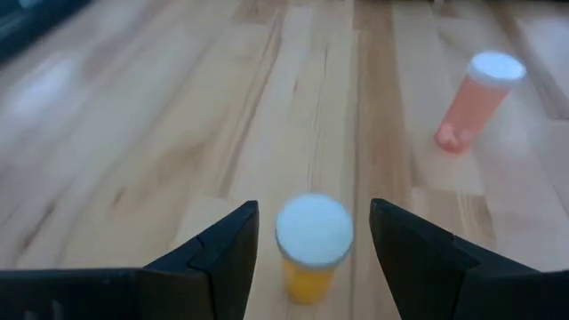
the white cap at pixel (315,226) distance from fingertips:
1.3 centimetres
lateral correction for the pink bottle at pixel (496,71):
Right
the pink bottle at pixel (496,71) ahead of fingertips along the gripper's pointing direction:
6.2 centimetres
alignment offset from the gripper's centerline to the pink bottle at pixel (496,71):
Right by 10.1 centimetres, then up by 4.9 centimetres
